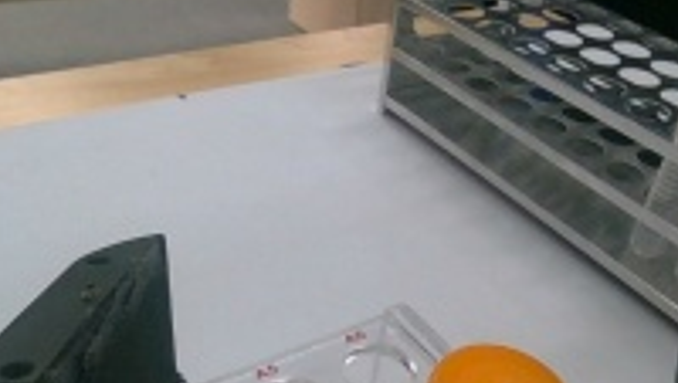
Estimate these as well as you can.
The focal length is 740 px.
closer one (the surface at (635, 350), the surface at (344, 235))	surface at (635, 350)
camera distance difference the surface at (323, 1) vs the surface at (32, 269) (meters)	2.035
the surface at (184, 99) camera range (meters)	0.433
